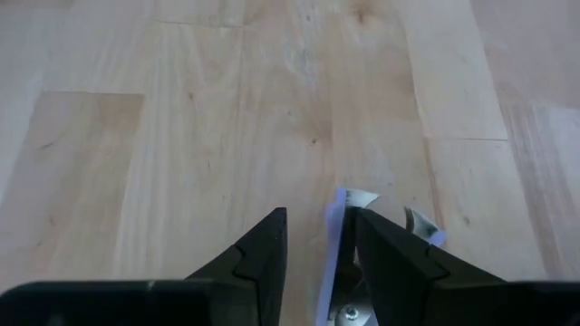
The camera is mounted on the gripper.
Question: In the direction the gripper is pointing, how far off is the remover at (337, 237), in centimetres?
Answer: about 0.9 cm

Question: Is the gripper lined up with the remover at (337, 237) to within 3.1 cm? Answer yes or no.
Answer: yes

